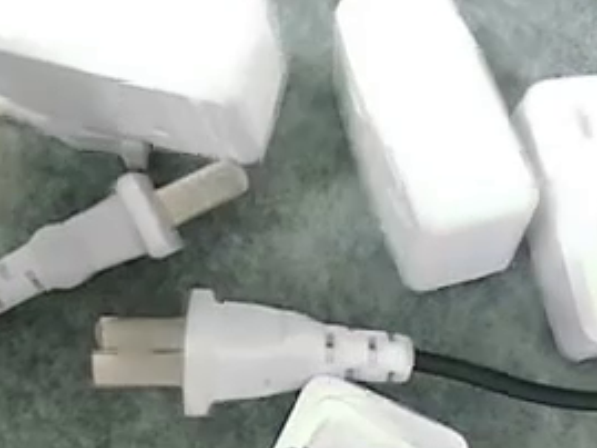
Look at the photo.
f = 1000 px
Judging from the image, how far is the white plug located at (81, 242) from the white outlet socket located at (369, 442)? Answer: Around 5.9 centimetres.
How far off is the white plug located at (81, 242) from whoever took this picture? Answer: I'd estimate 17.2 centimetres.
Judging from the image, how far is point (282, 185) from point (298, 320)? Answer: Estimated: 3.1 centimetres.
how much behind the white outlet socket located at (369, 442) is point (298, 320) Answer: 2.3 centimetres farther.
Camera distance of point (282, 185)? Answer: Approximately 19.3 centimetres.
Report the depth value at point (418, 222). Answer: About 16.1 centimetres from the camera.
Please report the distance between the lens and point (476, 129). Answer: 16.3 centimetres, roughly.
